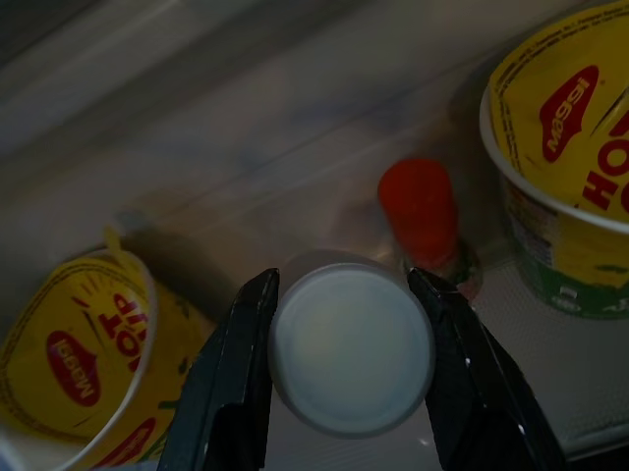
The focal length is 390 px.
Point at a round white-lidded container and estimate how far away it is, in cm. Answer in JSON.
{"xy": [352, 350], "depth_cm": 8.1}
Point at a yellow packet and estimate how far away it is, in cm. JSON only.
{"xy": [560, 98], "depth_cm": 14.2}
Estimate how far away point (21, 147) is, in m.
0.13
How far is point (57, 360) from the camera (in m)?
0.18
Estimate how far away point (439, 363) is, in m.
0.08
